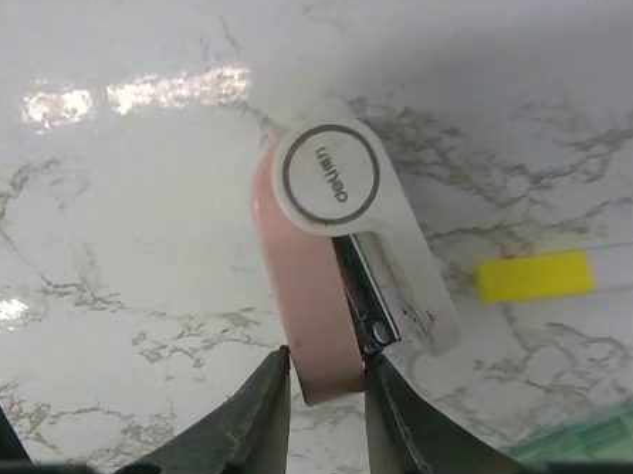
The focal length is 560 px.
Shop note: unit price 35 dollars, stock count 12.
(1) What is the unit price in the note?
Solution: 35 dollars
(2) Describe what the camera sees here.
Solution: A pink and white stapler-like device with a round cap sits on a glossy white surface with grey marbling, between the tips of dark gripper fingers. To the right is a stick-like object with a yellow end, and something green and translucent shows in the lower right corner. Bright reflections shine on the surface at the left.
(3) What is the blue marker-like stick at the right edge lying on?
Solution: Its visible end is yellow, not blue; it's on the marbled surface.
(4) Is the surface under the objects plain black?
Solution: No, it is white with grey marbling.
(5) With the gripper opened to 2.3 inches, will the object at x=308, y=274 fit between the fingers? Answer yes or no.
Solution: Yes.
